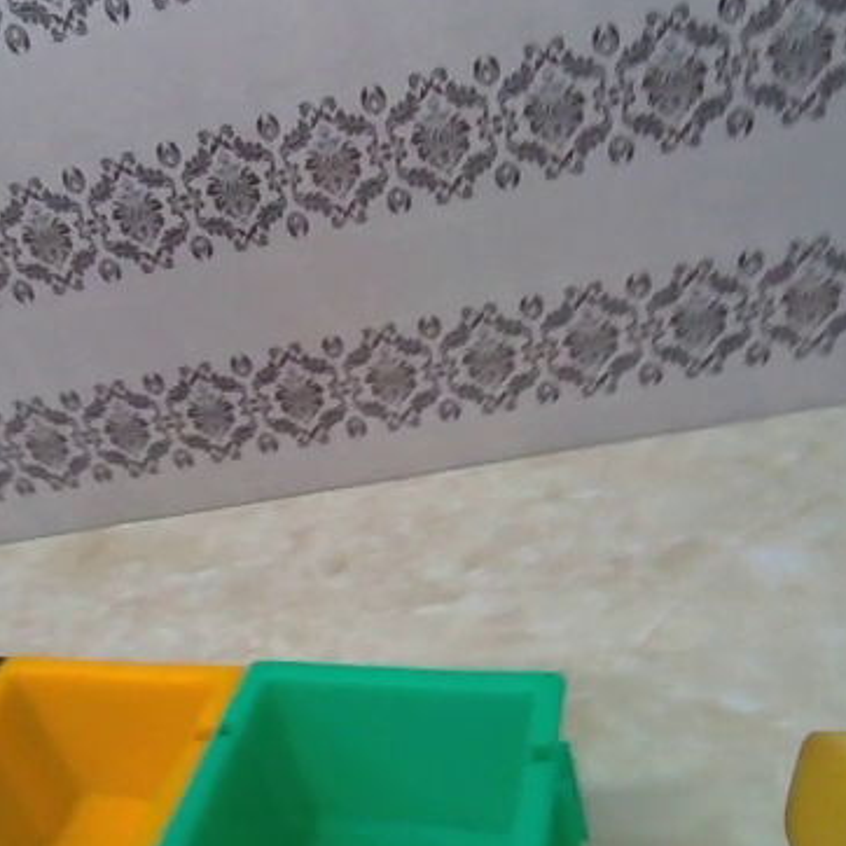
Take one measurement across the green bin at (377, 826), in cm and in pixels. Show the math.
True size ≈ 13.1 cm
Edges: (171, 823), (583, 823)
Apparent size = 583 - 171 = 412 px
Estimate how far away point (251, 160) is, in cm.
50.9
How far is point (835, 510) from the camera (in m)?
0.458
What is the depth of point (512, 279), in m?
0.524
